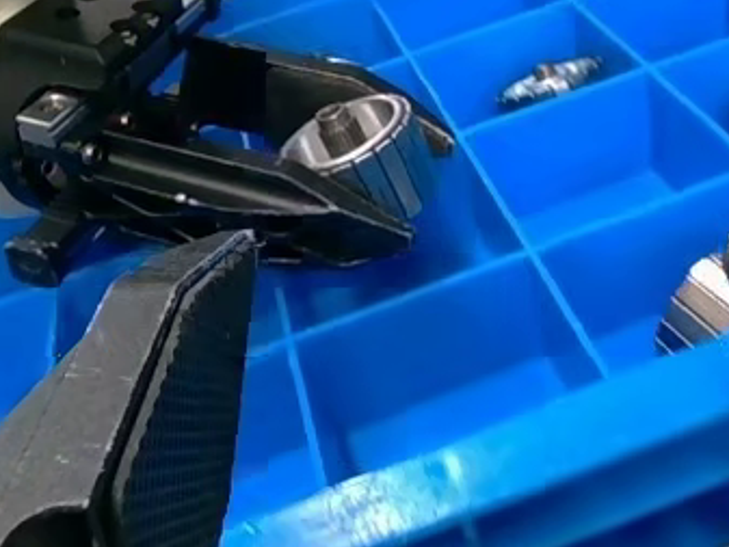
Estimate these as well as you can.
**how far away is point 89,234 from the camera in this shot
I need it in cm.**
Around 19.4 cm.

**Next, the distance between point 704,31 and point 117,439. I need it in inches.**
9.7 in

